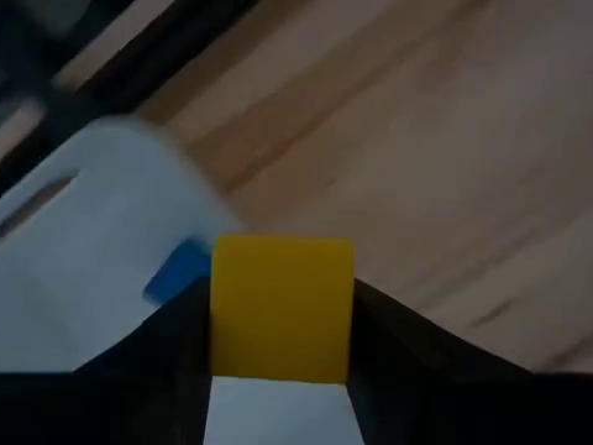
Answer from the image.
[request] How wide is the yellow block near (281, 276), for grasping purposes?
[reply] Best guess: 2.8 centimeters.
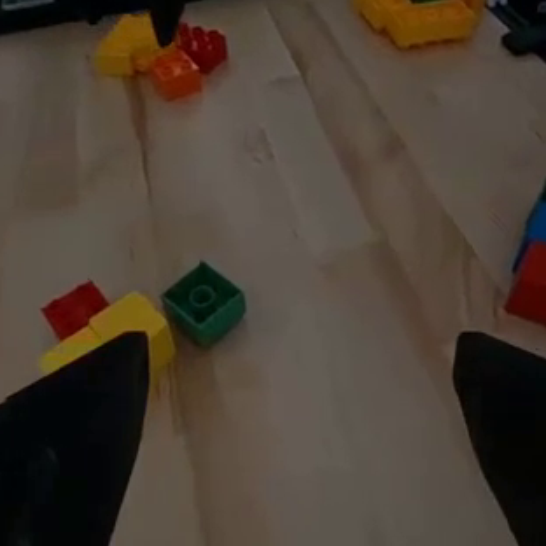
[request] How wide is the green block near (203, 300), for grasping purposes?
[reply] Best guess: 3.8 centimeters.
